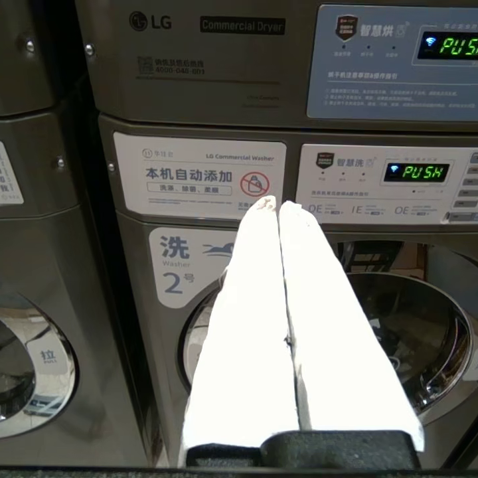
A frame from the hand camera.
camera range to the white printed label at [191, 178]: 50.1 centimetres
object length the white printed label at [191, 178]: 18.7 centimetres
